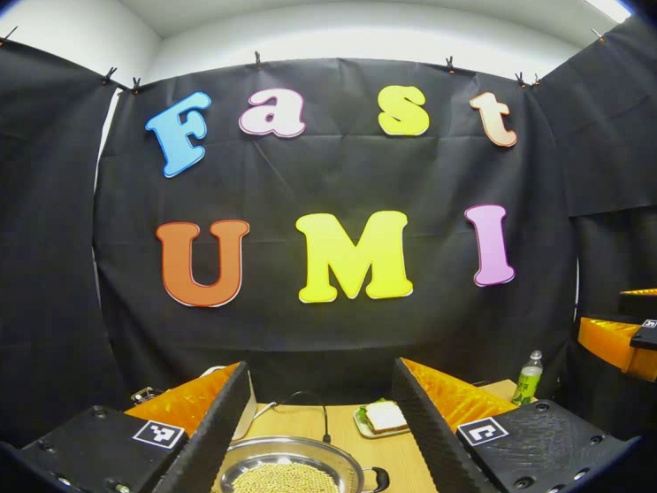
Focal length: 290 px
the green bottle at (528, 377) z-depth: 48 cm.
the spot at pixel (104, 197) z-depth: 75 cm.
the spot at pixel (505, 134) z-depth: 85 cm.
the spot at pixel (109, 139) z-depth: 77 cm.
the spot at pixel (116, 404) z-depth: 62 cm.
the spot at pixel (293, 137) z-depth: 82 cm.
